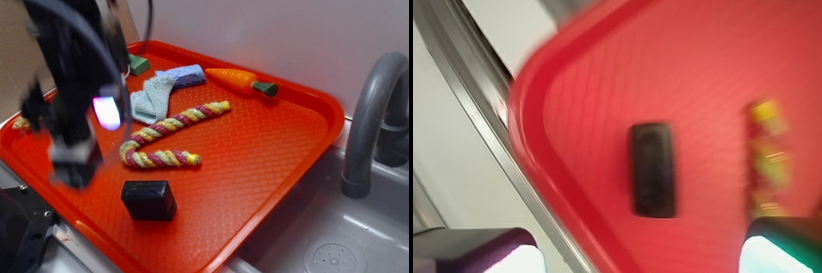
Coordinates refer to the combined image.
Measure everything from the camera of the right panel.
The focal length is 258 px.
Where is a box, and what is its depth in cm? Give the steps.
Pixel: (653, 168)
Edge pixels: (649, 123), (656, 218)
Span in the image = √((656 - 649)² + (218 - 123)²) = 95 px
Real span ≈ 6.2 cm
Distance = focal length · real span / span in the image = 258 · 6.2 / 95 = 16.8 cm
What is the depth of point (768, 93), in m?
0.193
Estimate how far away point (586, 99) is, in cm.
19.5
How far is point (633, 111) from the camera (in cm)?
19.5
